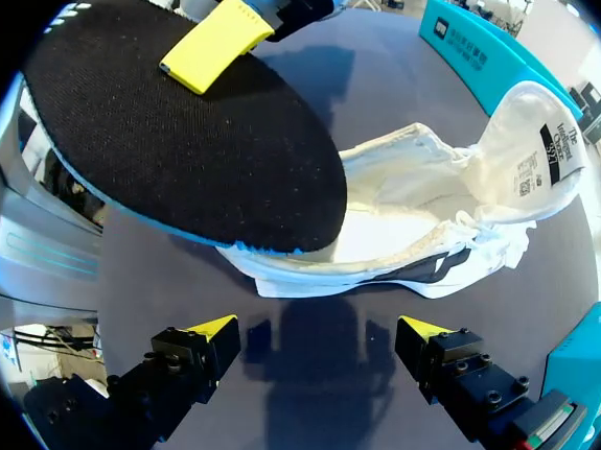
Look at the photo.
Operator: distance from camera to the spot at pixel (314, 110) (mm)?
Robot: 259
Operator: Estimate depth: the spot at pixel (304, 425). Answer in mm.
Robot: 142
Operator: At what distance from the camera does the spot at pixel (354, 53) appear (mm)?
Robot: 312
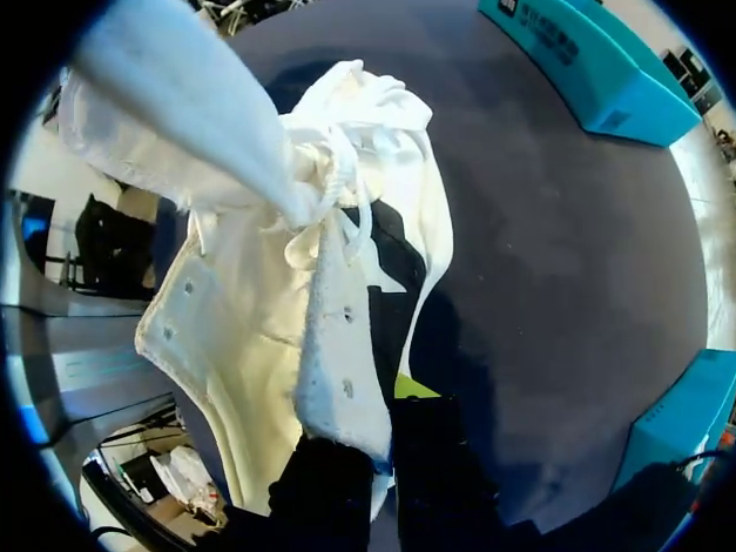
Operator: distance from camera to the spot at pixel (553, 114) (mm)?
Robot: 193
Operator: Estimate depth: the spot at pixel (315, 79). Answer in mm.
Robot: 257
Operator: At what distance from the camera does the spot at pixel (578, 386) appear (mm)?
Robot: 168
